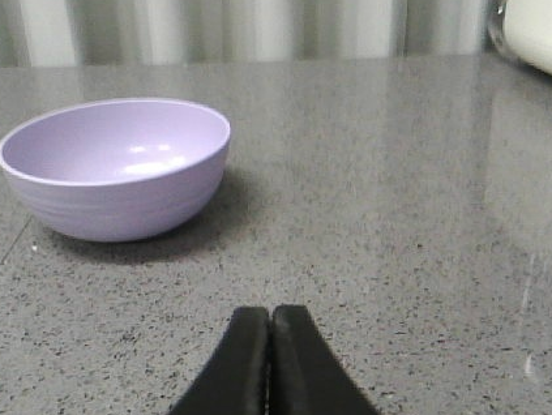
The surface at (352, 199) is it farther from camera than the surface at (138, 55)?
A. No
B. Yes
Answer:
A
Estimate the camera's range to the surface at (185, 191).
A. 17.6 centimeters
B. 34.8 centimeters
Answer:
B
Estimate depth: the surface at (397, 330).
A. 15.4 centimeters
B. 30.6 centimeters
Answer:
B
